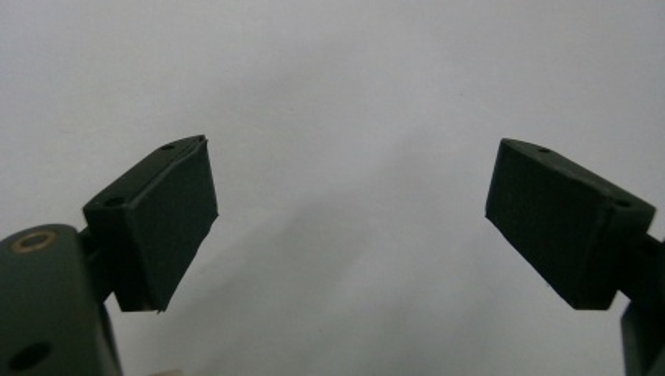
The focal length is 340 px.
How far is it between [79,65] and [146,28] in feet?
0.111

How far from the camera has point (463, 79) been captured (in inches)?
6.38

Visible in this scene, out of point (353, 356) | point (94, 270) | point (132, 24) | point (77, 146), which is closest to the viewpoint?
point (94, 270)

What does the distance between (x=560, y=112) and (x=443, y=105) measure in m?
0.057

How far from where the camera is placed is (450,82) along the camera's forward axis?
16.1 cm

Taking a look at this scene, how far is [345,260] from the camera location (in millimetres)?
127

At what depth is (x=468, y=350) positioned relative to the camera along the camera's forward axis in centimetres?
11.8

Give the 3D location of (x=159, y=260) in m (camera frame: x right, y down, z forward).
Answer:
(-0.036, 0.016, 0.072)

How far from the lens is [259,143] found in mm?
142

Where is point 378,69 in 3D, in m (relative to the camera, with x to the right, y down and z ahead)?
(0.023, -0.056, 0.161)

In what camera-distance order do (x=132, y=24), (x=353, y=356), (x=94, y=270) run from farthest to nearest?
(x=132, y=24) > (x=353, y=356) > (x=94, y=270)

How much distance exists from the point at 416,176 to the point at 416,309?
5.3cm

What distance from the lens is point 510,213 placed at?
0.089m

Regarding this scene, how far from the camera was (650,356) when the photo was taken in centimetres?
5.7

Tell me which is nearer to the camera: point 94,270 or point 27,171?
point 94,270

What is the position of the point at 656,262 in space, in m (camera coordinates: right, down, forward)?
(0.059, 0.014, 0.061)

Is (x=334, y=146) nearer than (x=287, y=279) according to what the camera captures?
No

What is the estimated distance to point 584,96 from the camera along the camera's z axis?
6.44 inches

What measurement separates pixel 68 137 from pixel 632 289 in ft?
0.607

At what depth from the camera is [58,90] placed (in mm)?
145

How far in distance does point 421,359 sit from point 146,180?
4.05 inches

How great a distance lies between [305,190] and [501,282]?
0.083 metres

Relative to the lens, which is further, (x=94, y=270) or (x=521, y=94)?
(x=521, y=94)
